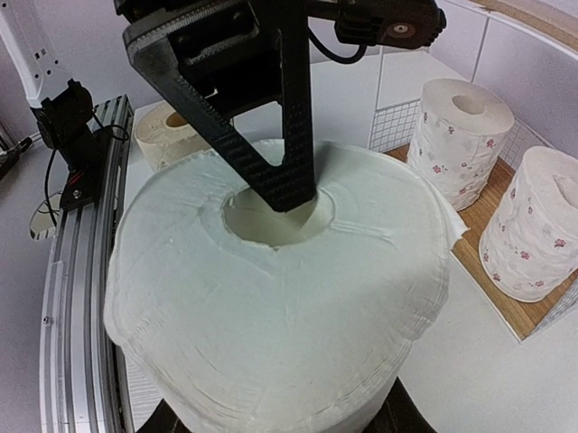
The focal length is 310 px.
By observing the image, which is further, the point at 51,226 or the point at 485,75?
the point at 485,75

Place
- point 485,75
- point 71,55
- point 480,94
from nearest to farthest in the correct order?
1. point 480,94
2. point 71,55
3. point 485,75

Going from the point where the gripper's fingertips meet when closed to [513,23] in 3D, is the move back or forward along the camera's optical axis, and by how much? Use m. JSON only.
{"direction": "forward", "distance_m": 0.050}

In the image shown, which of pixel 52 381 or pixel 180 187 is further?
pixel 52 381

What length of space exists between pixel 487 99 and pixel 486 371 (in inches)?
11.16

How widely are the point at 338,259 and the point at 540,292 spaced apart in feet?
0.95

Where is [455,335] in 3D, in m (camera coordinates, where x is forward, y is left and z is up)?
(0.253, -0.166, -0.114)

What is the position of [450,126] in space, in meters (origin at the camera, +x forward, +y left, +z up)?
(0.251, -0.155, 0.084)

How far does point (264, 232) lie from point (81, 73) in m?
0.64

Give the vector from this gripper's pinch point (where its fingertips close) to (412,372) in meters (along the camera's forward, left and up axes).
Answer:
(0.145, -0.117, -0.087)

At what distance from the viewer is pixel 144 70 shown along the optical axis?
0.09 meters

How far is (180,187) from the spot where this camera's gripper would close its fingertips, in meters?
0.07

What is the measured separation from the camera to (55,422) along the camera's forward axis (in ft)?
0.68

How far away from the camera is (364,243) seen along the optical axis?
0.274 feet

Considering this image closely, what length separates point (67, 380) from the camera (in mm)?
239

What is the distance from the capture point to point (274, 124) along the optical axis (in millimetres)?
480

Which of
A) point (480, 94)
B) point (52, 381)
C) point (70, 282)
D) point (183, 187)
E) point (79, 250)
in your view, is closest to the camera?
point (183, 187)

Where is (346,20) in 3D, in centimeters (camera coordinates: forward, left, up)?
(13.1, -3.2, 9.8)

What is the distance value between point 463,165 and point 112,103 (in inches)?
25.52

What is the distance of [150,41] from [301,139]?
61 mm

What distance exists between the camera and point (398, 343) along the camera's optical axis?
2.43 inches

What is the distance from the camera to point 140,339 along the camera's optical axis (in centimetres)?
6.3

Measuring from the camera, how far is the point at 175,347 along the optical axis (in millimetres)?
62

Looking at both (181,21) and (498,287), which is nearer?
(181,21)

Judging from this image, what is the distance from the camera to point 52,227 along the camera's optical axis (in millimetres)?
375

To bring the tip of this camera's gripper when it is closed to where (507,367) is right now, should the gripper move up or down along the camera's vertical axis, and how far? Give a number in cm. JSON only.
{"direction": "down", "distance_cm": 9.4}

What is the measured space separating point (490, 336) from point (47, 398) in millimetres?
462
